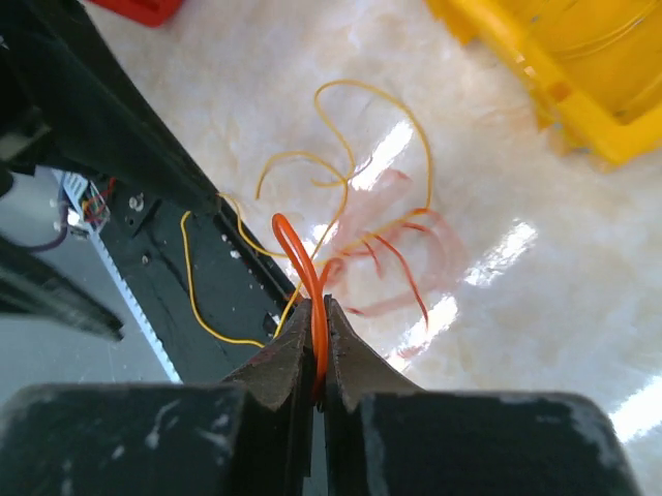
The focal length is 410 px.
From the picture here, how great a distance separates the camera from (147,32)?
1.307 ft

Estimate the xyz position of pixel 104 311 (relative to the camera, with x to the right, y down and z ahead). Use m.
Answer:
(-0.071, 0.019, 0.126)

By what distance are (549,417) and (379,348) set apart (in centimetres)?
23.5

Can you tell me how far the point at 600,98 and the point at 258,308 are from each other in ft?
0.824

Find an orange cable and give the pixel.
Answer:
(292,249)

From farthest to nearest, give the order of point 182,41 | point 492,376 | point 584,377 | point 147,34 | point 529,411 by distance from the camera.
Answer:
point 147,34 > point 182,41 > point 492,376 > point 584,377 > point 529,411

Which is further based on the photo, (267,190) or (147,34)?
(147,34)

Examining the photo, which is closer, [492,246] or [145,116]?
[145,116]

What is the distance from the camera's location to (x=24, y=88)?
15.9cm

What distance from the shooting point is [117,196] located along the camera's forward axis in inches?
15.50

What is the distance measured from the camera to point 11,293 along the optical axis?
12.1 cm

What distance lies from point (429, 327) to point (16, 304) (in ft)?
0.663

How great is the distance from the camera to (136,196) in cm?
37.8

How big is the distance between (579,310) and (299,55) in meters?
0.255

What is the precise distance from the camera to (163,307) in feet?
1.165

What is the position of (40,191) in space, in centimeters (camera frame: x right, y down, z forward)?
(-34.4, -7.1, 47.6)

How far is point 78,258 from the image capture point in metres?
0.433

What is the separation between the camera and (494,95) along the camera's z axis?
0.235m
